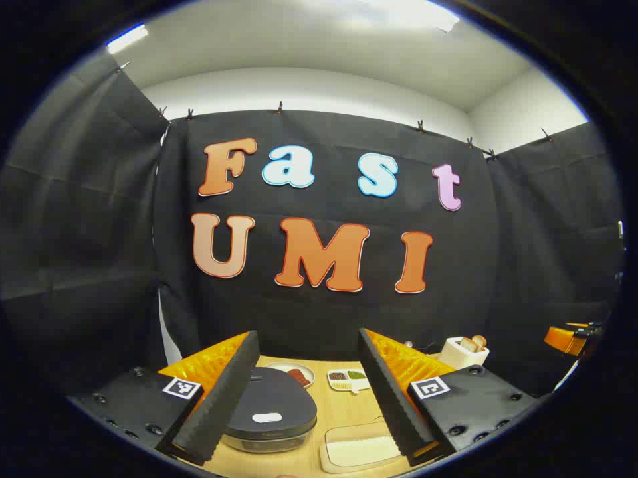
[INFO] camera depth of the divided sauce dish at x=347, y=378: 63.2 cm.
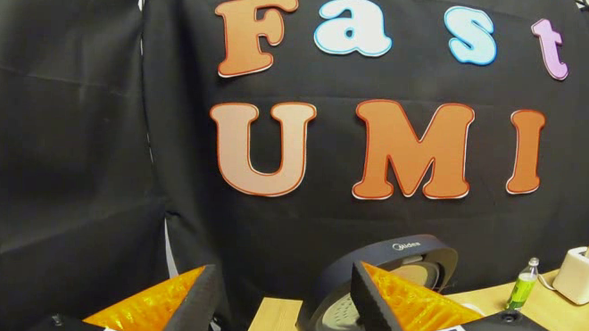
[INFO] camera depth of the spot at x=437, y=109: 73.6 cm.
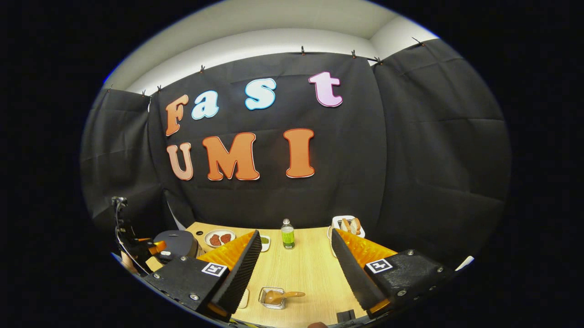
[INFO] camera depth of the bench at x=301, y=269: 48.9 cm.
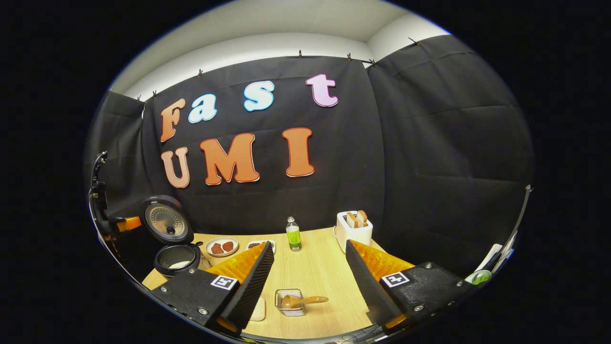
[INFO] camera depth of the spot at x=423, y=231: 62.3 cm.
